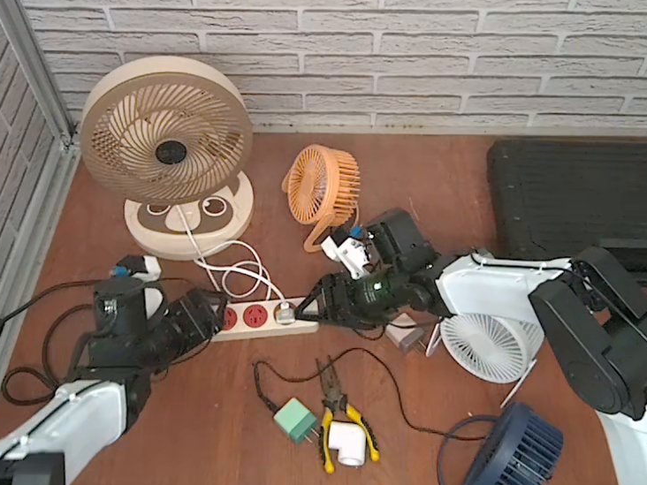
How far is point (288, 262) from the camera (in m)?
1.04
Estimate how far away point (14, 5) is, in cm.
103.3
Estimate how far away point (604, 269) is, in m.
0.59
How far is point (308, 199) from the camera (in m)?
1.02
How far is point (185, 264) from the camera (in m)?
1.04
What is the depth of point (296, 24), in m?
1.09
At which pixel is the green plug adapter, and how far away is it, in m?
(293, 418), 0.860 m
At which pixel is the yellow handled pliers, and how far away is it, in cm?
(334, 404), 88.5 cm
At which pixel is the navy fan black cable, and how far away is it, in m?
(478, 416), 0.886 m
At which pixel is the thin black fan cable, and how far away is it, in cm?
(274, 407), 87.7 cm
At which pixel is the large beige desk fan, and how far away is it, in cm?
(171, 137), 87.3 cm
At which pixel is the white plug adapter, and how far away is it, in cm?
(348, 438), 84.2 cm
